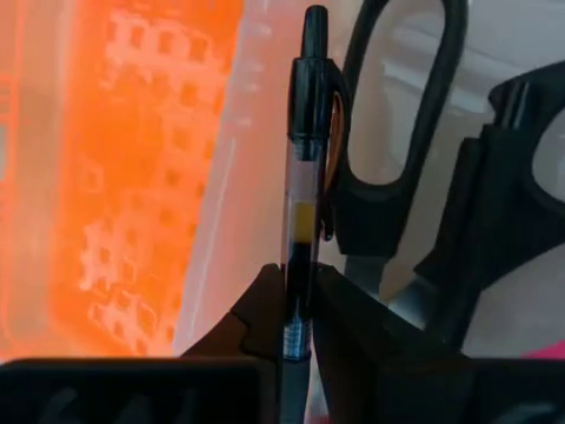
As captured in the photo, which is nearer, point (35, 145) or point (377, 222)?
point (377, 222)

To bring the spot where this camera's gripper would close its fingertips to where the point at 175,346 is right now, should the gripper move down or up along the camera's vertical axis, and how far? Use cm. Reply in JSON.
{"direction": "down", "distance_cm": 4.0}

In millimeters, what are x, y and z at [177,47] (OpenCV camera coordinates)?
(-40, -62, 143)

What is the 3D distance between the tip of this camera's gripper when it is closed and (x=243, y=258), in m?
0.030

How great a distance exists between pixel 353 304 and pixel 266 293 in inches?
0.73

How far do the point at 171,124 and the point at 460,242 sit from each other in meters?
0.111

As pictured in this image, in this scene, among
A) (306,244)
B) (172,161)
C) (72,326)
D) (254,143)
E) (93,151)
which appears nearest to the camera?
(306,244)

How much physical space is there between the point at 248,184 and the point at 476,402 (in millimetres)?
100

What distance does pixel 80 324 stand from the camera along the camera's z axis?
200 mm

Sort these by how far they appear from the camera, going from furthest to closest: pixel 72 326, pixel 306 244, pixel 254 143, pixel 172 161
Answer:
pixel 72 326
pixel 172 161
pixel 254 143
pixel 306 244

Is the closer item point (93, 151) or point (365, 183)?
point (365, 183)

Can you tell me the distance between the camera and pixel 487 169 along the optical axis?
88 millimetres

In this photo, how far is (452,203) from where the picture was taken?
0.095m

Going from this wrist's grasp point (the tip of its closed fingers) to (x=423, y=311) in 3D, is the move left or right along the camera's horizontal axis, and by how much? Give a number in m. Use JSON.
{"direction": "right", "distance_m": 0.032}

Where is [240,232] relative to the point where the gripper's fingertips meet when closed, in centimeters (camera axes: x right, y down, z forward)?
(-1.9, -1.2, 2.4)

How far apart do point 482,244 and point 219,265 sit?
0.283ft

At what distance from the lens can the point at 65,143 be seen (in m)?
0.182

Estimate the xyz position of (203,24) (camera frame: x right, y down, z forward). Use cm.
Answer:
(-2.8, -6.7, 13.5)

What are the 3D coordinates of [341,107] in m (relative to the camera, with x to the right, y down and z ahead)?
(0.014, -0.025, 0.095)

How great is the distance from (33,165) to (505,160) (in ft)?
0.638

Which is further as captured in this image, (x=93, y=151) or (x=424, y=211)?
(x=93, y=151)

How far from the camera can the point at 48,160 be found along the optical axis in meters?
0.182

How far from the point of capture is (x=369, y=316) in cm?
7.5

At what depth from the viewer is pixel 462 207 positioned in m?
0.093

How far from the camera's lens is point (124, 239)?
0.569ft

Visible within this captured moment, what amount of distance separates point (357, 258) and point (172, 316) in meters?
0.093

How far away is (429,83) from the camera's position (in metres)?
0.095
